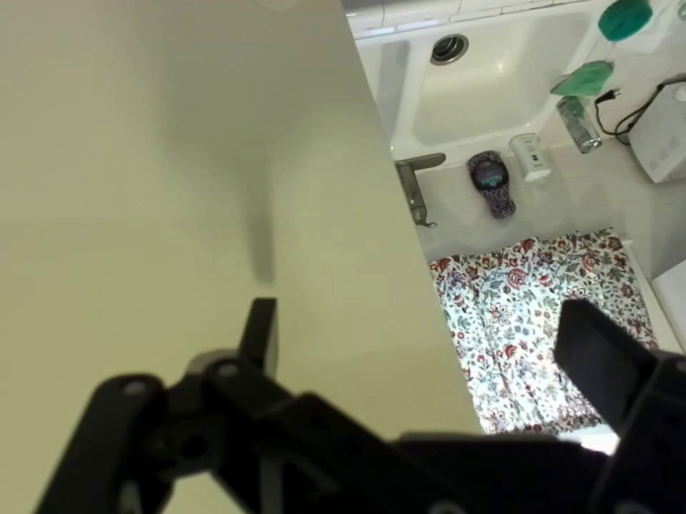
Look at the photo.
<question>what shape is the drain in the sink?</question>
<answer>the drain is round.</answer>
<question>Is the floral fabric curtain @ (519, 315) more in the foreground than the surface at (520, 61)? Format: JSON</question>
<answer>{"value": false}</answer>
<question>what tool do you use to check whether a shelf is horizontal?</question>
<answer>a spirit level</answer>
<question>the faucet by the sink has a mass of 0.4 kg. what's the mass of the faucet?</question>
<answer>the faucet's mass is 0.4 kg.</answer>
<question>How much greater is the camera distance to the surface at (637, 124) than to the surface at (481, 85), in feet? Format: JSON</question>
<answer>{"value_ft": 1.1}</answer>
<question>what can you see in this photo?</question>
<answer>sink, faucet, patterned fabric, green cloth, clear container, power plug, white appliance, black gripper</answer>
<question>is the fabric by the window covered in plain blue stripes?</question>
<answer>no, it has a floral pattern</answer>
